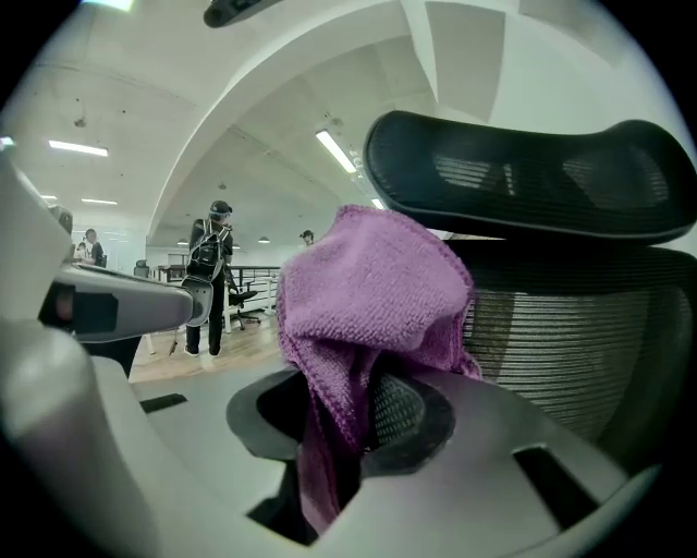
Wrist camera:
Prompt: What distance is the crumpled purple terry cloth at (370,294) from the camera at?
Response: 67 mm

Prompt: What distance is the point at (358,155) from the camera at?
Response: 2365 mm

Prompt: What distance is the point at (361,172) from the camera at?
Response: 2897 mm

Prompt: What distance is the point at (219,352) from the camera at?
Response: 1591 mm

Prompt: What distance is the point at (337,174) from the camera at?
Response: 3596 mm

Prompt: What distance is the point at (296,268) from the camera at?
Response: 82 mm

